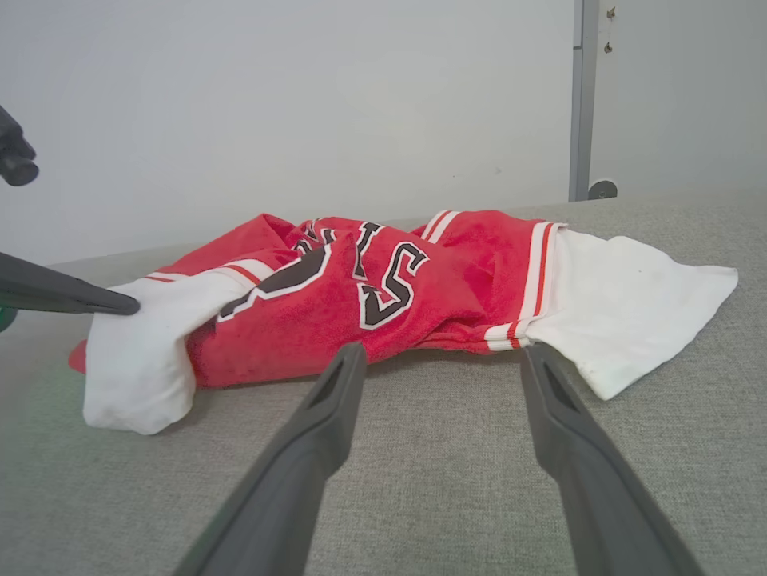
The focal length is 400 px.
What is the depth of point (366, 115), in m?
0.54
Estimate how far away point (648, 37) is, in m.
0.50
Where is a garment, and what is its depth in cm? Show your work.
Pixel: (483, 282)
Edges: (90, 333), (736, 283)
Apparent span = sqrt((736 - 90)^2 + (333 - 283)^2) = 648 px
Physical span: about 36.7 cm
Depth = focal length * physical span / apparent span = 400 * 36.7 / 648 = 22.7 cm
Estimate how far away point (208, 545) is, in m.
0.06
